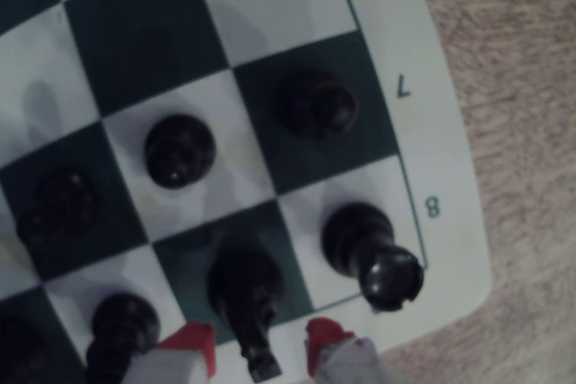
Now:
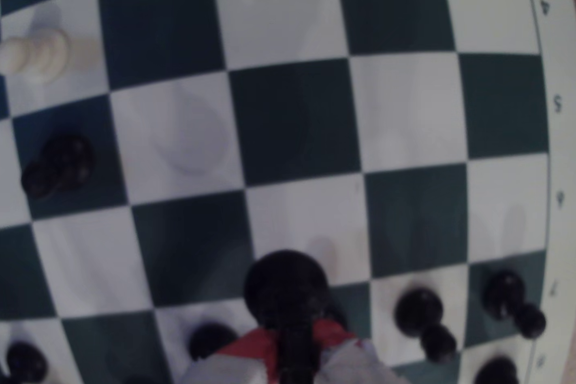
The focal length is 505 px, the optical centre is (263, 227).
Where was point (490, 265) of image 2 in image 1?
[268, 64]
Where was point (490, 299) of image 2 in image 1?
[281, 108]
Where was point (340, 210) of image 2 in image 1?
[46, 47]
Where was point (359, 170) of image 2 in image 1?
[58, 1]
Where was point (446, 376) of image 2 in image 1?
[268, 241]
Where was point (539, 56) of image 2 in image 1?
out of view
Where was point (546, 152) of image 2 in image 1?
out of view
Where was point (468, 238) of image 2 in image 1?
[217, 36]
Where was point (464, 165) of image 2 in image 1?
out of view
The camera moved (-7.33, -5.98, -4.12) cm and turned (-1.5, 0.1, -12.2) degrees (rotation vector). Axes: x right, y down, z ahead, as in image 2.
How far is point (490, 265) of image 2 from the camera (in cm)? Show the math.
In image 1: (268, 64)
Lens distortion: too large to triangulate
Depth ≈ 16.8 cm
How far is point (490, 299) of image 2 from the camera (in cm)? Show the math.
In image 1: (281, 108)
Lens distortion: too large to triangulate
Depth ≈ 16.8 cm
